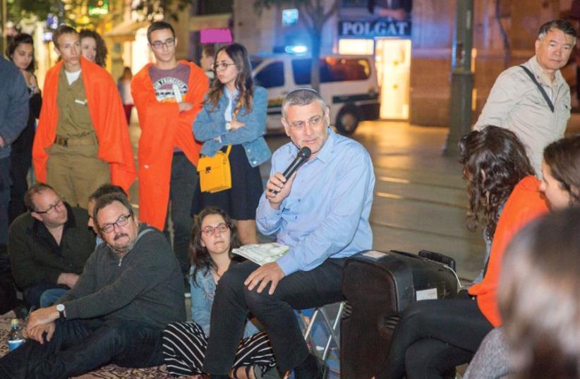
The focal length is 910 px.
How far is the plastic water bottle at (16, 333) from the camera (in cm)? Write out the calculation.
Endpoints: (14, 318), (14, 349)
Actual size ≈ 20.3 cm
Apparent size = 349 - 318 = 31 px
Depth = focal length · actual size / apparent size = 910 · 20.3 / 31 = 595.9 cm
